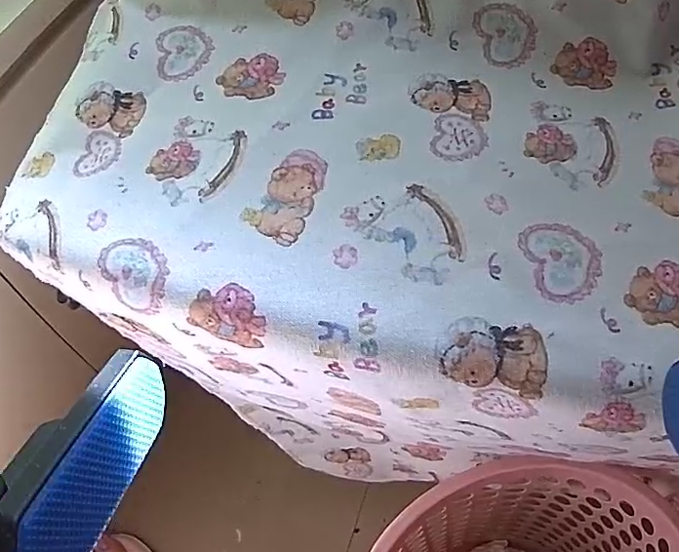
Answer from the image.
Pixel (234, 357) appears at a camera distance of 26 cm.
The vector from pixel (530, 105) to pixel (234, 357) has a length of 18 cm.
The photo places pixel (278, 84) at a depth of 28 cm.
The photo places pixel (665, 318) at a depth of 20 cm.
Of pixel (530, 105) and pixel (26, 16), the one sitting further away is pixel (26, 16).
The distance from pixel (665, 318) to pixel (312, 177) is 15 cm.
